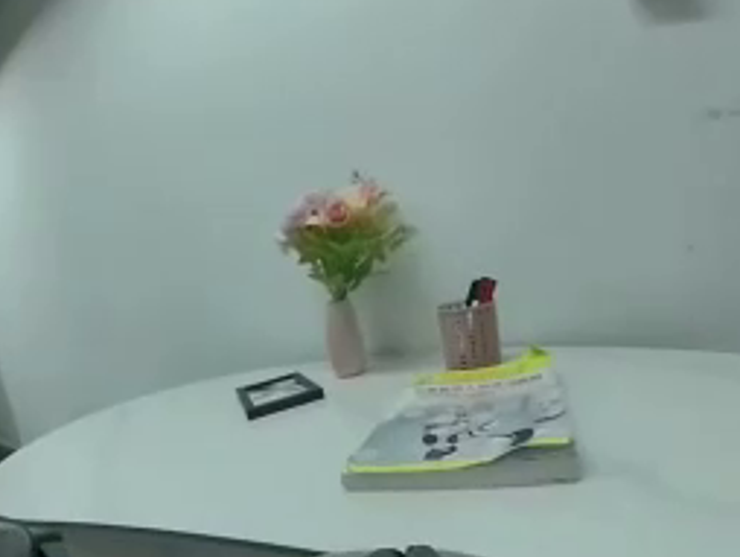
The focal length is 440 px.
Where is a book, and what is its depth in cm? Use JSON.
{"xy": [473, 427], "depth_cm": 40.2}
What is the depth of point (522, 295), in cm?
71.4
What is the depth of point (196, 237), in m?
1.018
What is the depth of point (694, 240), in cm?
57.8
